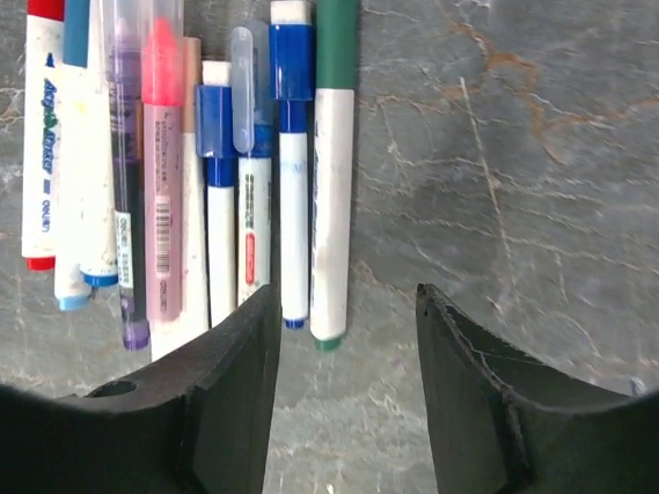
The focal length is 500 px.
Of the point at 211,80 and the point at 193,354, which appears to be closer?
the point at 193,354

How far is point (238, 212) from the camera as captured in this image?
17.9 cm

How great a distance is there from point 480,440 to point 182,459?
42mm

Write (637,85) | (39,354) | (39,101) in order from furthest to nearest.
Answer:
(39,354)
(39,101)
(637,85)

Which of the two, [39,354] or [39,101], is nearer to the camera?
[39,101]

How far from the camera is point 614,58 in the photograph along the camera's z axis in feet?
0.48

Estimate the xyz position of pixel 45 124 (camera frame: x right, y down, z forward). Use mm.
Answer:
(-99, -43, 179)

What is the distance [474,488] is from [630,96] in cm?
13.1

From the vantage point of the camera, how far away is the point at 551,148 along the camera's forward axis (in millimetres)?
158

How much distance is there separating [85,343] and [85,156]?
3.26 inches

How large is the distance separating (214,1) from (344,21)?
0.05 metres

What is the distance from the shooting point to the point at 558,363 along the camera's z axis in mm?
178

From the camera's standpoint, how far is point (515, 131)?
15.8 cm

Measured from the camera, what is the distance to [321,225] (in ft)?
0.56

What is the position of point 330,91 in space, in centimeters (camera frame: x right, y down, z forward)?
(0.1, -4.9, 15.6)

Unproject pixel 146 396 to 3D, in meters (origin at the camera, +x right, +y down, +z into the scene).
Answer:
(-0.025, 0.021, 0.071)

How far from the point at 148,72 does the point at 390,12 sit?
0.08 metres

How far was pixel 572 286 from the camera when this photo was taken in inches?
6.65

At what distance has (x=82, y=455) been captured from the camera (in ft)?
0.16

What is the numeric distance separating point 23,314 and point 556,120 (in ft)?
0.72

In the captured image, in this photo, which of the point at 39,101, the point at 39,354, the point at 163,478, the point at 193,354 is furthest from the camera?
the point at 39,354

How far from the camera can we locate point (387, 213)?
0.17 metres

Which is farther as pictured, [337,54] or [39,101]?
[39,101]
